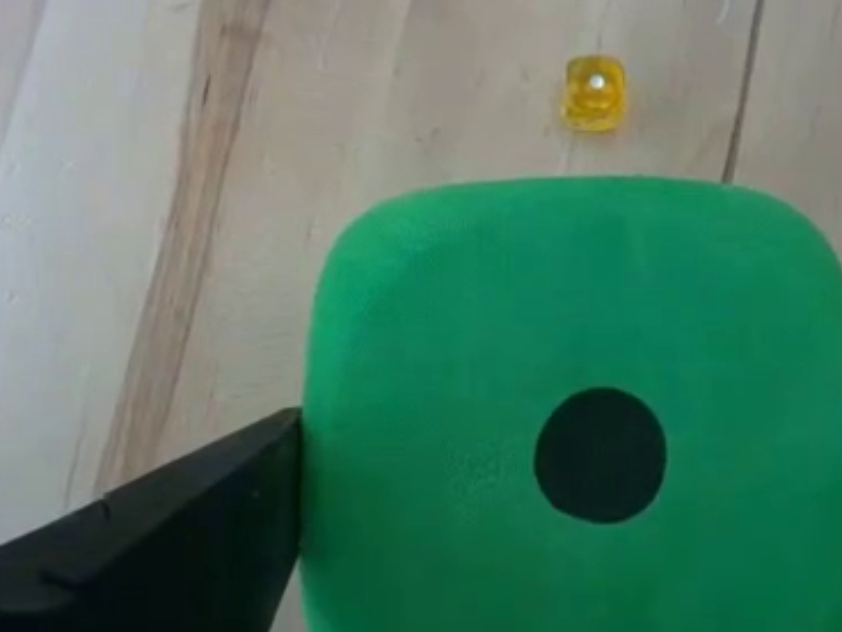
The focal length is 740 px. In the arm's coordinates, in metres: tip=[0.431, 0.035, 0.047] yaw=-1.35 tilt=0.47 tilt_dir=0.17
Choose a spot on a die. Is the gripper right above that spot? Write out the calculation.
Die: at (586, 456)
Where the gripper would land: (589, 433)
Error right in the picture ~ -0.001 m
Error up in the picture ~ -0.002 m
Picture right, in the arm's axes = (cos(yaw), sin(yaw)) = (cos(-1.35), sin(-1.35)) = (0.219, -0.976)
Picture up, in the arm's axes = (-sin(yaw), cos(yaw)) = (0.976, 0.219)
Move = error right * picture right + error up * picture up = -0.001 * (0.219, -0.976) + (-0.002) * (0.976, 0.219) = (-0.002, 0.001) m
Goal = tip + move = (0.431, 0.035) + (-0.002, 0.001) = (0.429, 0.036) m
Distance to move = sqrt((-0.002)**2 + 0.001**2) = 0.002 m
Lined up (within 0.02 m)? 0.002 < 0.02, so yes
